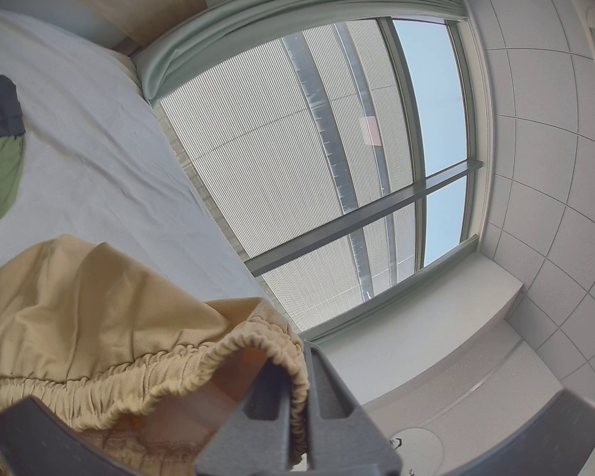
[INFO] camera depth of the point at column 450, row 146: 152 cm
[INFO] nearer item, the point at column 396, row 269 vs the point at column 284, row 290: the point at column 284, row 290
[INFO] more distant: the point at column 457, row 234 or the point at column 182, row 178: the point at column 457, row 234
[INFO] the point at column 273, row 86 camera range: 96 cm
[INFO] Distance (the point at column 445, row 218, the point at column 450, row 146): 79 cm
